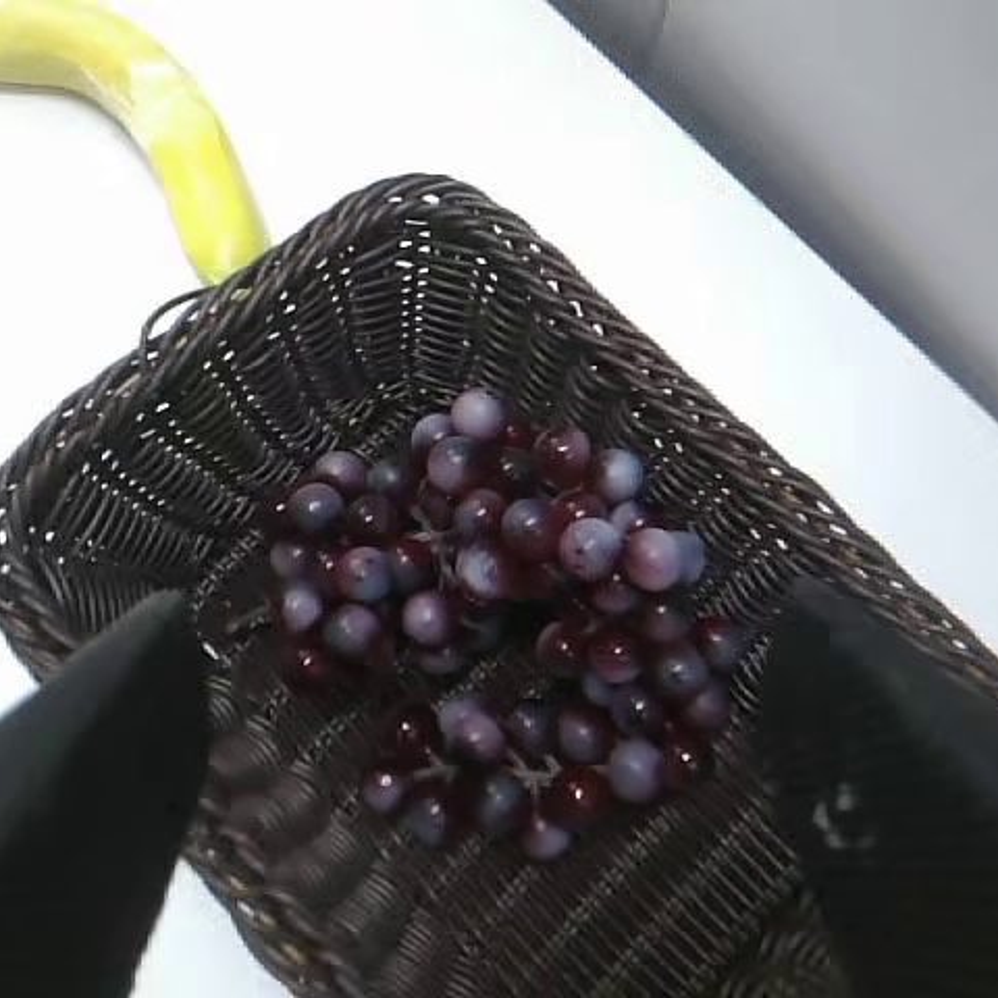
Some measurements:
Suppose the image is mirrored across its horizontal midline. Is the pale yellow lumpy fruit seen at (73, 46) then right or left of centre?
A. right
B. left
B.
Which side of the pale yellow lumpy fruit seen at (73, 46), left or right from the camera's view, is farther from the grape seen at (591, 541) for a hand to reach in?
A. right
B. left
B.
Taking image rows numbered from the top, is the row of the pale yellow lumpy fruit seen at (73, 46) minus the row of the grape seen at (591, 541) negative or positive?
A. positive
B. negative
B.
